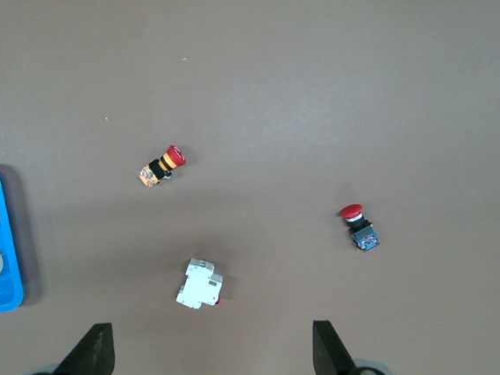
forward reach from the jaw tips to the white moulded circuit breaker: 0.411 m
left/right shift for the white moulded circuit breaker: 0.044 m left
